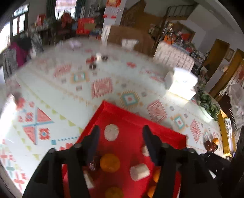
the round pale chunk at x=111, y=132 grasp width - 27mm
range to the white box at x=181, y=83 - 312mm
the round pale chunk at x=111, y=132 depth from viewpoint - 166mm
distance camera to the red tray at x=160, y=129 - 204mm
